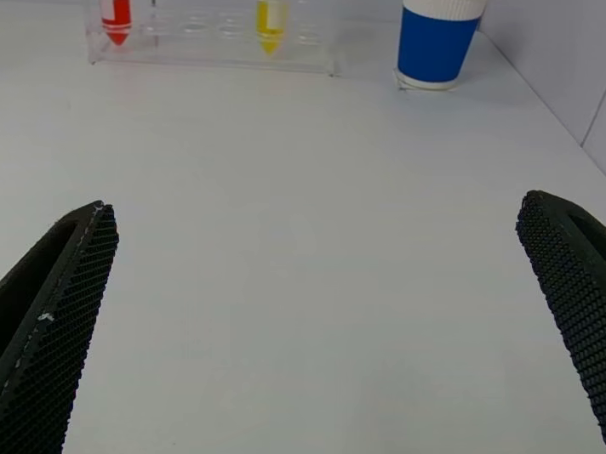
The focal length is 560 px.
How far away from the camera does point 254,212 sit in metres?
0.354

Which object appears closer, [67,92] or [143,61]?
[67,92]

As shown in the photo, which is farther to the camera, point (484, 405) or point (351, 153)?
point (351, 153)

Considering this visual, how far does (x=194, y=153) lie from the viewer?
1.329 ft

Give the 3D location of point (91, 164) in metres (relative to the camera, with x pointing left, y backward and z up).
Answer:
(0.148, -0.381, 0.044)

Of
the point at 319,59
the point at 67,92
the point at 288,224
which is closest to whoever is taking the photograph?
the point at 288,224

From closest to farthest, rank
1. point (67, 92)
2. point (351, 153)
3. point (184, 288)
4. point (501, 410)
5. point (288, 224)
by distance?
1. point (501, 410)
2. point (184, 288)
3. point (288, 224)
4. point (351, 153)
5. point (67, 92)

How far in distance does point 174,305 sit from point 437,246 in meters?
0.163

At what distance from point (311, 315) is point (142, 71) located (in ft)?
1.084

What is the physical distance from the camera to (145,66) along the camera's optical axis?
521 millimetres

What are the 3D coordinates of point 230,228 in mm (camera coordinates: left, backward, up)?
(45, -339, -1)

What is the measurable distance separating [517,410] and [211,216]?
202 millimetres

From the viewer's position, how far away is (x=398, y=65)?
54.1 centimetres

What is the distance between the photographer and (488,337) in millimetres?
286

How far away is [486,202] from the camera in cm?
38.7

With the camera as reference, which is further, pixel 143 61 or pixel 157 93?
pixel 143 61

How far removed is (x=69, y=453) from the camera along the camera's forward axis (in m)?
0.214

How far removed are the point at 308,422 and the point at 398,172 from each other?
221mm

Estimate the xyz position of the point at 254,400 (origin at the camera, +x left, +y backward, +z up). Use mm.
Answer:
(22, -243, -77)

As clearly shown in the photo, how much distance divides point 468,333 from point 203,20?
449 millimetres

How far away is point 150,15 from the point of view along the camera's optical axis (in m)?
0.563

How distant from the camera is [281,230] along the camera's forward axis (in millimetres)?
342

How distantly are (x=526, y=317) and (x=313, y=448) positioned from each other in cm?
14.3
